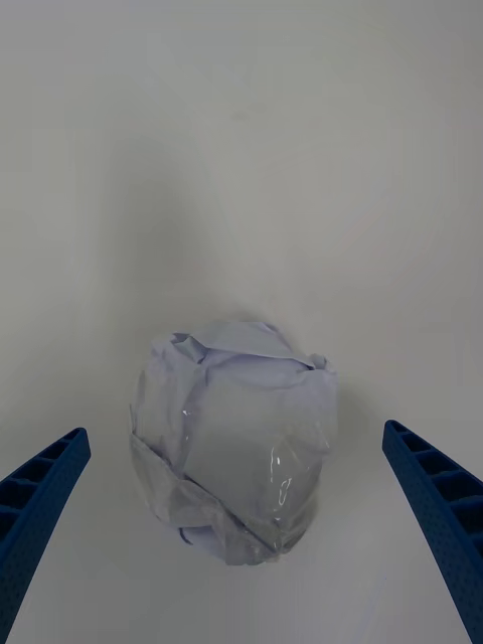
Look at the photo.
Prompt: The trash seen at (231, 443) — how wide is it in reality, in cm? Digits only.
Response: 6

